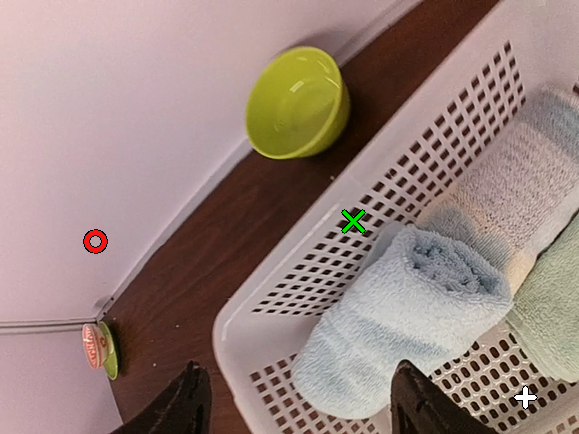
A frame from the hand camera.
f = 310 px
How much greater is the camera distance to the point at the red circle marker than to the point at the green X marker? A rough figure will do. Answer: 0.26 m.
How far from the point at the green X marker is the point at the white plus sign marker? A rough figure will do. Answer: 0.21 m.
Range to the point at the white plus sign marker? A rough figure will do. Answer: 0.17 m.
